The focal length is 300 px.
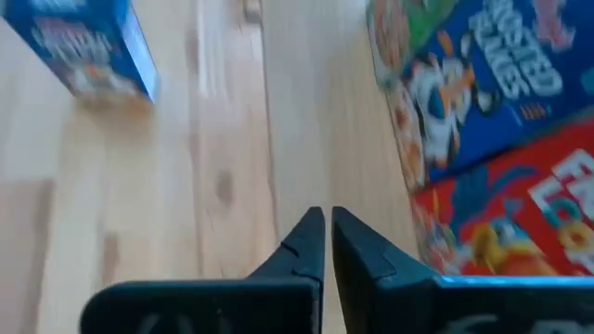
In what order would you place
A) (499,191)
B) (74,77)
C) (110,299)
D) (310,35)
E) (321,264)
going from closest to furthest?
(110,299) → (321,264) → (499,191) → (310,35) → (74,77)

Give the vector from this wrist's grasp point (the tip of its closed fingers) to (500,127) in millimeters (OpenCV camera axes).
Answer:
(70, -35, 13)

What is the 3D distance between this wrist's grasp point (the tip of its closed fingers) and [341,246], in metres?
0.024

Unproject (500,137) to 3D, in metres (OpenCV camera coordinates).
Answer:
(0.081, -0.012, 0.123)

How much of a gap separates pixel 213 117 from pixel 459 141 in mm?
265

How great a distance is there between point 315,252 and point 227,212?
253 mm

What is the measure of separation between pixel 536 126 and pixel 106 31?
272mm

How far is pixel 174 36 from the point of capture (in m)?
0.361

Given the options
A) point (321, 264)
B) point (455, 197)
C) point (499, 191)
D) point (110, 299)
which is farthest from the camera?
point (455, 197)

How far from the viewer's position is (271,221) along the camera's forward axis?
314mm

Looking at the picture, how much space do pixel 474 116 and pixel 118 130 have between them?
0.321 metres

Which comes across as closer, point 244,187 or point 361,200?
point 361,200

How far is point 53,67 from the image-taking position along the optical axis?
0.839 feet

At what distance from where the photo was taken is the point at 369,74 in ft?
0.712

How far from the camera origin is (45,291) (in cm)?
25.4

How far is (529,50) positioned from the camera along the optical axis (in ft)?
0.356

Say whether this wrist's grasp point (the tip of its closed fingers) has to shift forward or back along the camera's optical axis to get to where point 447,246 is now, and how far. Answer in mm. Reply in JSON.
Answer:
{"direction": "forward", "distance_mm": 46}

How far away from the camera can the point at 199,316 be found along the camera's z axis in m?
0.036

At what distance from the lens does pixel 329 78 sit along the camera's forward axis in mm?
208

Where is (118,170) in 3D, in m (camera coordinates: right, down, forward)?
(-0.183, 0.002, 0.298)

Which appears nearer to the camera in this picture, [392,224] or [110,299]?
[110,299]

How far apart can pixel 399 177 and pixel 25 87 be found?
37.3cm

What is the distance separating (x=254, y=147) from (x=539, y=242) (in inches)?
10.70

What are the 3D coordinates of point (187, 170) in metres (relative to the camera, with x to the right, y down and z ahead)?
(-0.119, 0.002, 0.313)

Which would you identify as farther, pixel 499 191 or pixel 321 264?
pixel 499 191

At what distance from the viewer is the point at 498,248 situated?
0.125 m

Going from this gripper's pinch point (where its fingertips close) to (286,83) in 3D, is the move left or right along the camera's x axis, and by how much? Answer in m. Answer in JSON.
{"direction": "left", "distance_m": 0.021}
